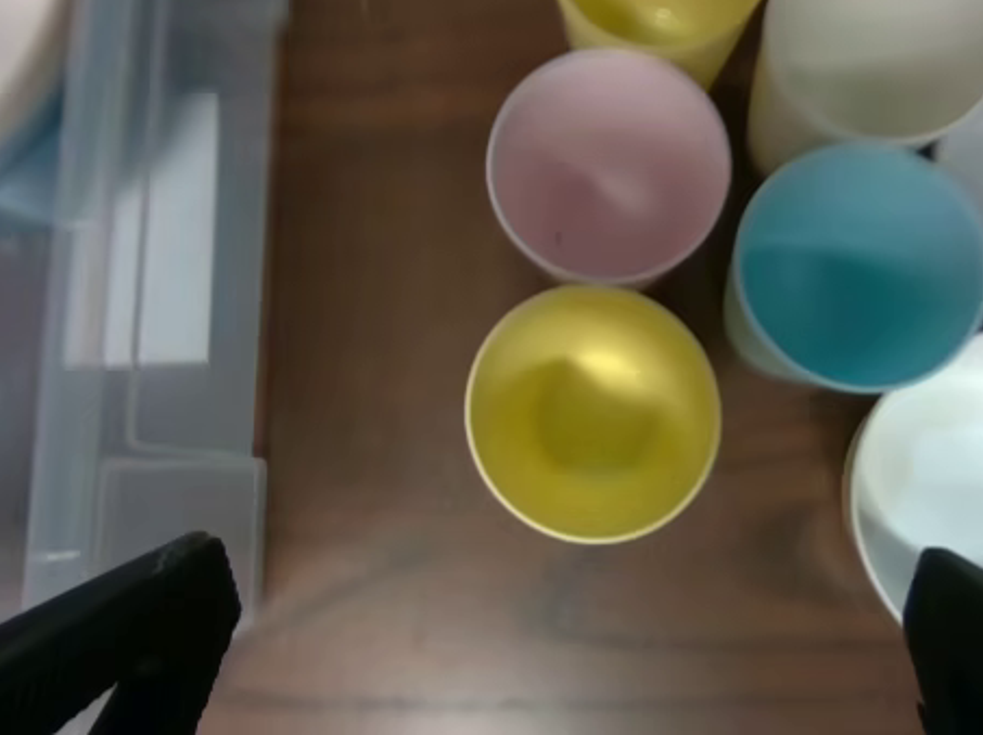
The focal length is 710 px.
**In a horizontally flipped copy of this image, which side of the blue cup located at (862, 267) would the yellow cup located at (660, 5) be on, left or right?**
right

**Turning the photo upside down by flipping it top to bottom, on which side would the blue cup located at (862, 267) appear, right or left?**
right

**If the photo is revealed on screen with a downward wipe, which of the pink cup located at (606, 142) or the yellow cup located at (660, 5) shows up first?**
the yellow cup

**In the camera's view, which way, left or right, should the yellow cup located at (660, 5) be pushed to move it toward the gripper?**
left

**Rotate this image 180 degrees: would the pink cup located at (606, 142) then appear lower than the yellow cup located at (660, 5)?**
no

